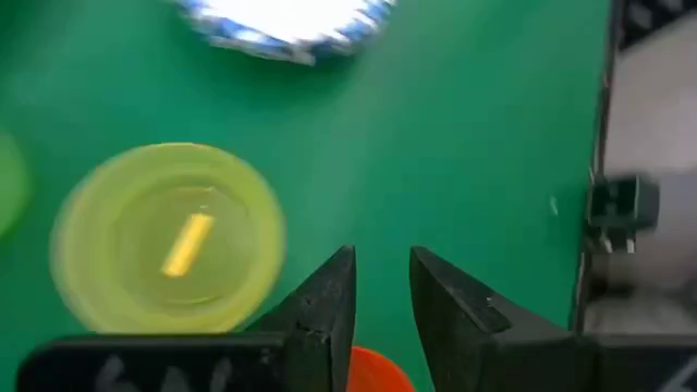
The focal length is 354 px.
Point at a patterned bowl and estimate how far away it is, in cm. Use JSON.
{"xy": [286, 25], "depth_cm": 24.7}
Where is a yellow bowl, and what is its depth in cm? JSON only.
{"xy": [169, 240], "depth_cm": 24.5}
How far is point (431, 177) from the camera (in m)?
0.306
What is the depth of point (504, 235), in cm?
31.6
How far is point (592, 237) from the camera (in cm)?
32.9
